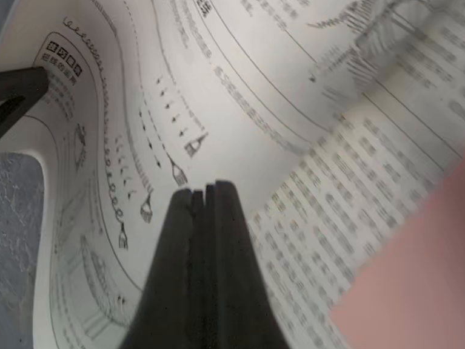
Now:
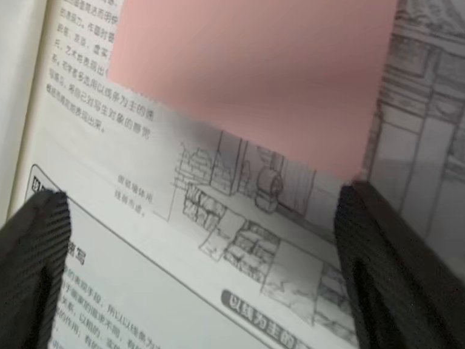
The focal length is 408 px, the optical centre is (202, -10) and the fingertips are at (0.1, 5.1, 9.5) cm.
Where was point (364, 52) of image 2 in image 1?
out of view
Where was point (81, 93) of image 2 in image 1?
[281, 281]
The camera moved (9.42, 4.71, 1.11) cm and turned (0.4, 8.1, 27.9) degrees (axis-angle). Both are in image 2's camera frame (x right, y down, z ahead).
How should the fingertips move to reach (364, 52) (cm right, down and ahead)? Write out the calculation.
In image 1: out of view, so can't triangulate
Estimated depth ≈ 10.0 cm
Right of the camera = (x − centre x) × depth / focal length = (364 − 202) × 10.0 / 408 = 4.0 cm
Down from the camera = (y − centre y) × depth / focal length = (52 − (-10)) × 10.0 / 408 = 1.5 cm
From the fingertips = (right, down, depth) − fingertips = (4.0, 1.5, 10.0) − (0.1, 5.1, 9.5) = (3.9, -3.6, 0.5) cm
Between the fingers? no
